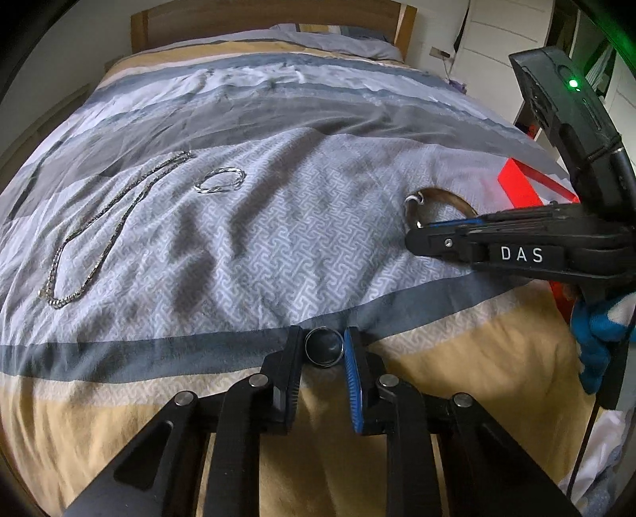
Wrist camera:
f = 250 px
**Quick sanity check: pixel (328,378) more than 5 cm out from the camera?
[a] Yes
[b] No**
a

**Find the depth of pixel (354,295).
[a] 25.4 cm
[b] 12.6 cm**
b

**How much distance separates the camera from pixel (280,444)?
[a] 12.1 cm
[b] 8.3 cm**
b

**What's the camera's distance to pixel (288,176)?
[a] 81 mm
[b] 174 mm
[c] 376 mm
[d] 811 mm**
b

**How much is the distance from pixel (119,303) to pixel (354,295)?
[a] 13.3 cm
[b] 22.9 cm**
a

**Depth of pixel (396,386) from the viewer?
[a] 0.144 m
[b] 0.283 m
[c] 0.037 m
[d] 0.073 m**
d

